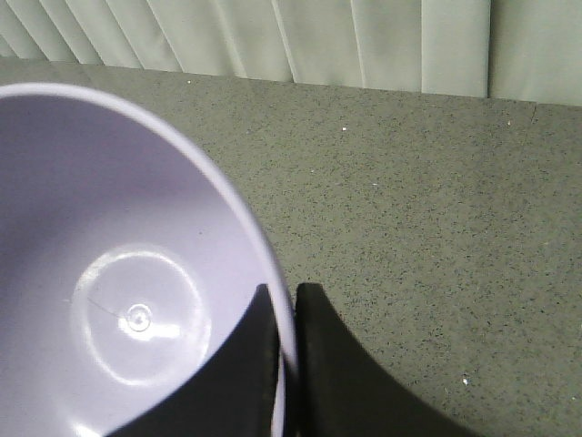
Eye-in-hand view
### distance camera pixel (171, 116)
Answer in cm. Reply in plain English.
Pixel (171, 116) lies at roughly 83.3 centimeters from the camera.

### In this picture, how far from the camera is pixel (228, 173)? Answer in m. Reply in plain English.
The distance between the lens and pixel (228, 173) is 0.686 meters.

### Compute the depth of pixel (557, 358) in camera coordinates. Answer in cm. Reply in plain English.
The depth of pixel (557, 358) is 39.0 centimeters.

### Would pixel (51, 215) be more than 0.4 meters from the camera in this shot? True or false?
false

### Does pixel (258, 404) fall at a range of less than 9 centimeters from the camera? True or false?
true

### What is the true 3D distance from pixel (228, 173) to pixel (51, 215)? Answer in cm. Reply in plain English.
The straight-line distance between pixel (228, 173) and pixel (51, 215) is 52.9 centimeters.

